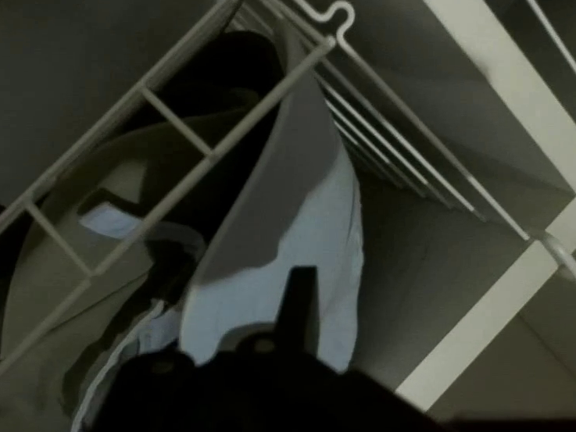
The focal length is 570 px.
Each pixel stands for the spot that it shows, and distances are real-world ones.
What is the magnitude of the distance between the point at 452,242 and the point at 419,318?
0.047 metres

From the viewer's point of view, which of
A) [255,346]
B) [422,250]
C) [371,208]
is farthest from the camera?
[371,208]

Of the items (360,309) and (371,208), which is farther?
(371,208)

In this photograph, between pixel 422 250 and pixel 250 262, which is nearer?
pixel 250 262

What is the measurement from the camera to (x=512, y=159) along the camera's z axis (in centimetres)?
25.8

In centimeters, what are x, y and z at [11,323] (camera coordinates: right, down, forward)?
(-11.0, 4.3, 24.9)

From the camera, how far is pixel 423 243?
12.02 inches

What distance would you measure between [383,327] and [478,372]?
1.159 ft

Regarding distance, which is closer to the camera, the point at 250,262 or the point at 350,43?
the point at 250,262

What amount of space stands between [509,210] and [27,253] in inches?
8.17

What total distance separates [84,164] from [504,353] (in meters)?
0.488

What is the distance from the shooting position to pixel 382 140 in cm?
32.3

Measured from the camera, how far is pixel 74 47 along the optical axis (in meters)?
0.474

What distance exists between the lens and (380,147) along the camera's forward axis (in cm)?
34.7

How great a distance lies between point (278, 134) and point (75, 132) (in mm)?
352

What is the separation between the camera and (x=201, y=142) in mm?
179

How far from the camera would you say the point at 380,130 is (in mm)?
329

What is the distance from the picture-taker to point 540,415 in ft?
1.956

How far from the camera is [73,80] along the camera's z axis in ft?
1.572

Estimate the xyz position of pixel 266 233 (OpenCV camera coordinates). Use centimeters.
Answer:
(-0.6, 0.6, 19.0)

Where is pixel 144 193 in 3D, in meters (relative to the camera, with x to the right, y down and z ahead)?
(-0.057, -0.009, 0.240)

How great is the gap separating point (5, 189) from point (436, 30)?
0.391 meters

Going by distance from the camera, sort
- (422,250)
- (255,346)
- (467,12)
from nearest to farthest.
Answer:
1. (255,346)
2. (467,12)
3. (422,250)
